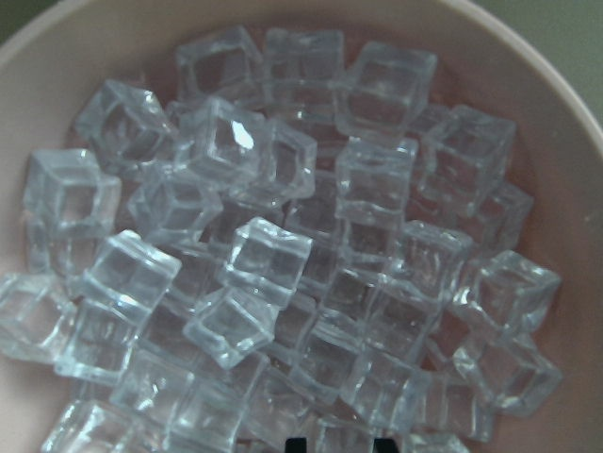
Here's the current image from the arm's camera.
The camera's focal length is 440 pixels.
**Is the point at (320,413) farther from the camera than the point at (200,87)? Answer in JSON.**
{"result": true}

**From where this photo was taken, how far away is the ice at (273,263)? [m] Answer in JSON.**
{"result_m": 0.146}

**which one is more distant the point at (193,223) or the point at (352,23)
Answer in JSON.**
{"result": "point at (193,223)"}

